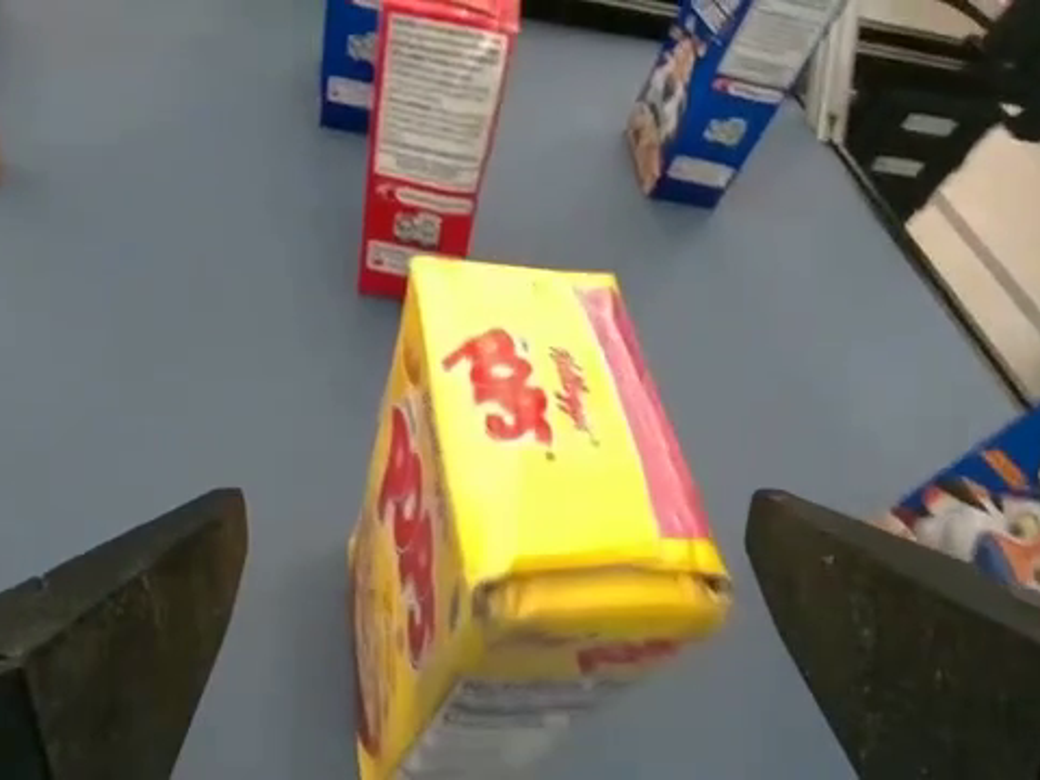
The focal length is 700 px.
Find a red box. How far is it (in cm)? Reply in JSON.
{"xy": [443, 35], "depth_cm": 20.5}
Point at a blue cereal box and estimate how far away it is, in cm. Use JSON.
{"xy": [742, 42], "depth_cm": 31.4}
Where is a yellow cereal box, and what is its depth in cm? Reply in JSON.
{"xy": [540, 575], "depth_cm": 9.3}
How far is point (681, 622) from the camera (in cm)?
9.8
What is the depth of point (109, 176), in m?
0.30
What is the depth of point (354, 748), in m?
0.19
